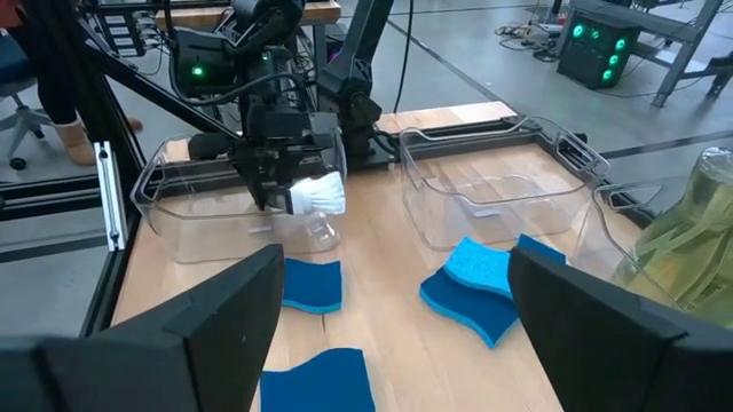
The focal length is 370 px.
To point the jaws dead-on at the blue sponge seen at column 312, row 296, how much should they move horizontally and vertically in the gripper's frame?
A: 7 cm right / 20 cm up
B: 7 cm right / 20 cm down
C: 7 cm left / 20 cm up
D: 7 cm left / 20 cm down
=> D: 7 cm left / 20 cm down
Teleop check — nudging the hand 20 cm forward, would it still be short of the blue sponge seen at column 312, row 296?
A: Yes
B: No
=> A: Yes
